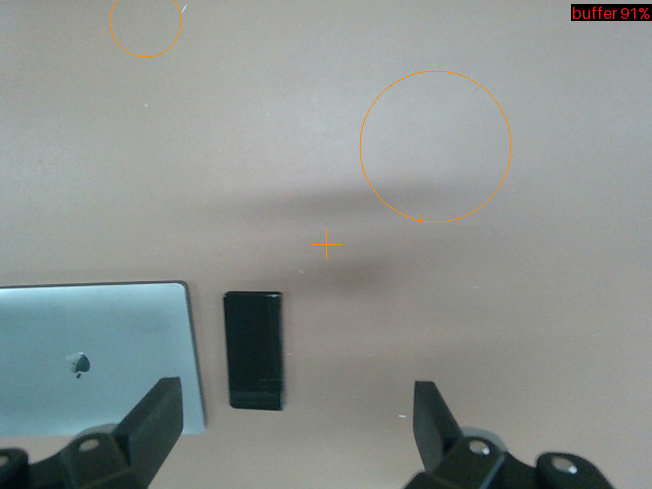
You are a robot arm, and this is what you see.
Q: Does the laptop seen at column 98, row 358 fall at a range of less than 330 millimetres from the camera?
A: No.
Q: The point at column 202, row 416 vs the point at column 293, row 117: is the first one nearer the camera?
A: No.
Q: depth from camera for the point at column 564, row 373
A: 487 millimetres.
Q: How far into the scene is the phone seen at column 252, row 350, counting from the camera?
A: 496 millimetres.
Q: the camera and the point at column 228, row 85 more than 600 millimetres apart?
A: No.
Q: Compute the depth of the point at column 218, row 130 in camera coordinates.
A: 447 millimetres.
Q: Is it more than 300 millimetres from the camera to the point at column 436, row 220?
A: Yes.
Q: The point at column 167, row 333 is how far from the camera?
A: 496 millimetres.
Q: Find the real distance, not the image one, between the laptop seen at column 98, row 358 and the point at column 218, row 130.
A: 333 millimetres.
